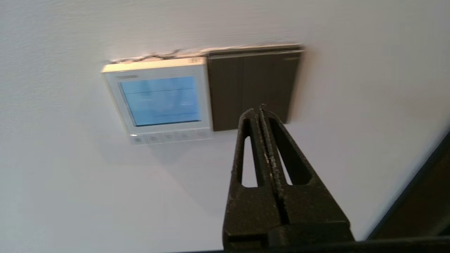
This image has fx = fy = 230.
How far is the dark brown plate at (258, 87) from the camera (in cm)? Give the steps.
Actual size ≈ 8.9 cm
Endpoints: (210, 92), (293, 85)
Apparent size = √((293 - 210)² + (92 - 85)²) = 83 px
Distance = focal length × actual size / apparent size = 230 × 8.9 / 83 = 24.7 cm
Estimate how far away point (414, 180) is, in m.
0.37
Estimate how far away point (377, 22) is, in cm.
22.2
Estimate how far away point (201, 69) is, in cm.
21.7
